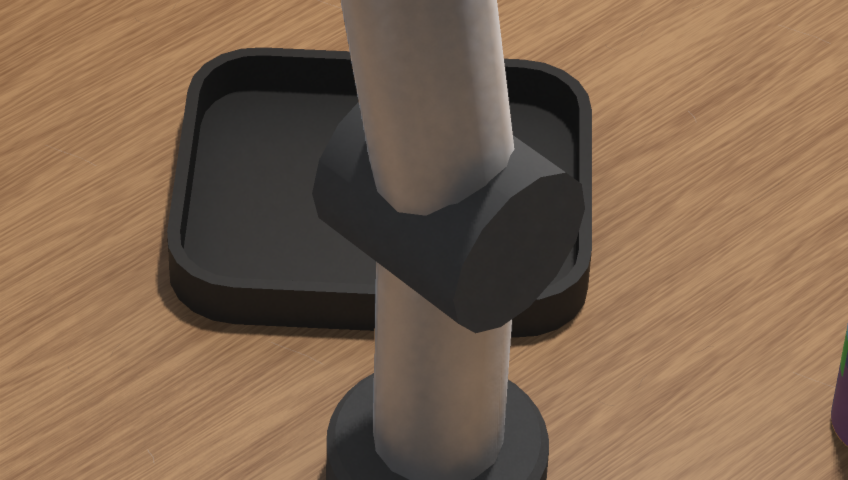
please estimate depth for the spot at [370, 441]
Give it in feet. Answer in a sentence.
It's about 4.4 feet away.

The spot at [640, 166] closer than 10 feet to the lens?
yes

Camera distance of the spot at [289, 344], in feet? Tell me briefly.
4.7 feet, roughly.

